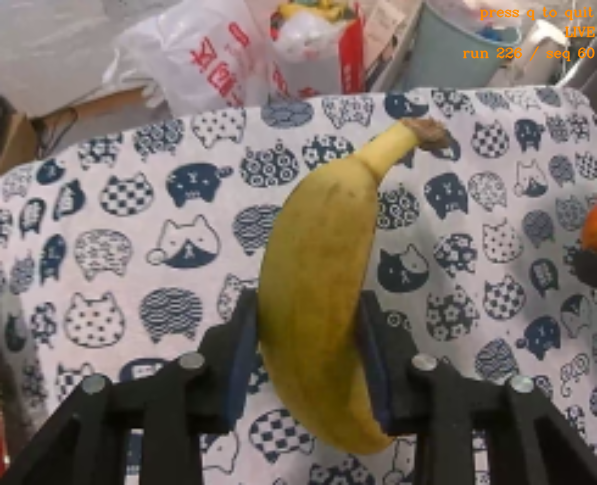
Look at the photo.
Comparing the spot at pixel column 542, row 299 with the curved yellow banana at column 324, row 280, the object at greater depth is the spot at pixel column 542, row 299.
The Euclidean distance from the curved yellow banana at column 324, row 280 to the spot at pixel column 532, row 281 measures 8.6 inches.
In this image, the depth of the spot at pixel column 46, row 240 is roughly 7.8 inches.
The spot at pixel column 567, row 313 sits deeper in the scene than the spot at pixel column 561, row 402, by 1.3 inches.
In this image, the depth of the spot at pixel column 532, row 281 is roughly 8.7 inches.
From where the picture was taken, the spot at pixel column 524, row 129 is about 9.9 inches away.
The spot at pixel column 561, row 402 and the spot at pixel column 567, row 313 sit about 3.0 inches from each other.
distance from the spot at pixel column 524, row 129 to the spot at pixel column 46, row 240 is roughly 16.6 inches
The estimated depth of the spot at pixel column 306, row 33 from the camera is 18.7 inches.
